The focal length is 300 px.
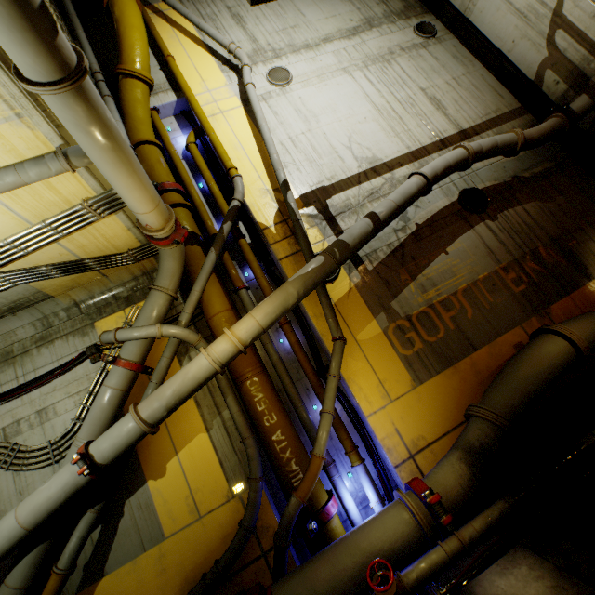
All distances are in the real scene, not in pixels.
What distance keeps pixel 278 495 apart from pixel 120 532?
9.48 feet

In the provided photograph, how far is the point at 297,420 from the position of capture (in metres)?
6.53

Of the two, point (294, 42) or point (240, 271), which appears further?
point (294, 42)

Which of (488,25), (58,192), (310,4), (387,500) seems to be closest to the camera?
(58,192)

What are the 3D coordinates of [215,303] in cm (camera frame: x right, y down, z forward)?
(-181, 13, 654)

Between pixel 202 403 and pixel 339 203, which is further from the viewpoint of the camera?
pixel 339 203

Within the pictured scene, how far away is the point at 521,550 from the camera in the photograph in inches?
152

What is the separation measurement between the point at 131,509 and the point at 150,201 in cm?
550

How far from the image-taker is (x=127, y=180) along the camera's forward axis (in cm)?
403

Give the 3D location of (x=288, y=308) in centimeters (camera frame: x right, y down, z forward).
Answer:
(-17, 21, 573)

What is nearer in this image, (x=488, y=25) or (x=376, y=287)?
(x=376, y=287)

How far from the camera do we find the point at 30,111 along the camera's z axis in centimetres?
333

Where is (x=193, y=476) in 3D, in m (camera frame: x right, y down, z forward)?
(-1.98, 3.42, 5.69)

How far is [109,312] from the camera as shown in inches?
260

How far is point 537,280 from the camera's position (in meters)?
7.47

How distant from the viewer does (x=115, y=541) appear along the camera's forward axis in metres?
5.30

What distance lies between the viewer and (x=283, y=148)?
8.38 meters

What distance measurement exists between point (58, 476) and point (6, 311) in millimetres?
3535

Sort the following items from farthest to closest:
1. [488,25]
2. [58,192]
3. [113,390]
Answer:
[488,25] → [113,390] → [58,192]

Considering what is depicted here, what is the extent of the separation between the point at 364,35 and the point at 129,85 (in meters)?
7.84

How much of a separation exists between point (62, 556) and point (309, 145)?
32.9 ft

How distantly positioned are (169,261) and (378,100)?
317 inches

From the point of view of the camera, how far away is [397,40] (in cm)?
1017
